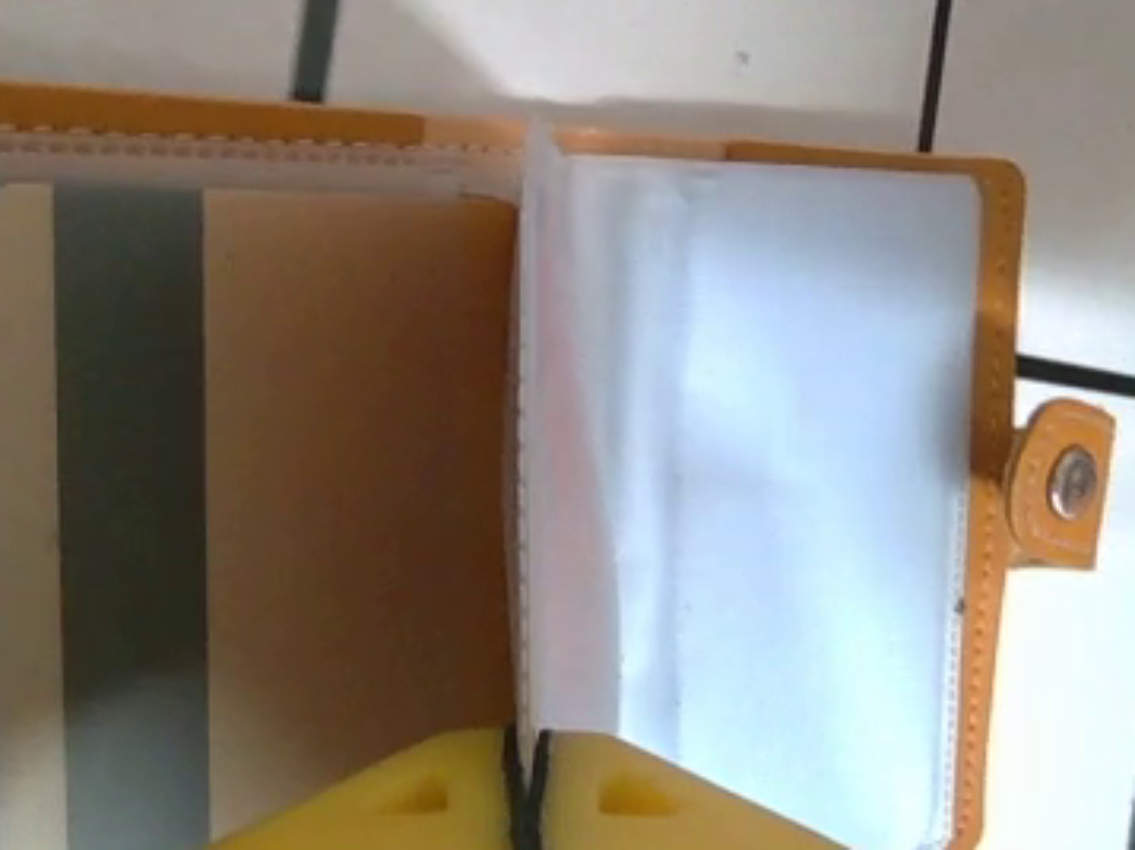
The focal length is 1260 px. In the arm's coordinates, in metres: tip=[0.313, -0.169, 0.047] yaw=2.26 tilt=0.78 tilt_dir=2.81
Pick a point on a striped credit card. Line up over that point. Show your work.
Striped credit card: pixel (134, 528)
Spot straight below the gripper: (328, 696)
Error right in the image ≈ -0.018 m
Error up in the image ≈ 0.017 m
Image right, in the arm's axes = (cos(yaw), sin(yaw)) = (cos(2.26), sin(2.26)) = (-0.636, 0.772)
Image up, in the arm's axes = (-sin(yaw), cos(yaw)) = (-0.772, -0.636)
Move = error right · image right + error up · image up = -0.018 · (-0.636, 0.772) + 0.017 · (-0.772, -0.636) = (-0.002, -0.025) m
Goal = tip + move = (0.313, -0.169) + (-0.002, -0.025) = (0.311, -0.194) m
Length of the move = √((-0.002)² + (-0.025)²) = 0.025 m
Lined up before the move (within 0.02 m)? 0.025 ≥ 0.02, so no
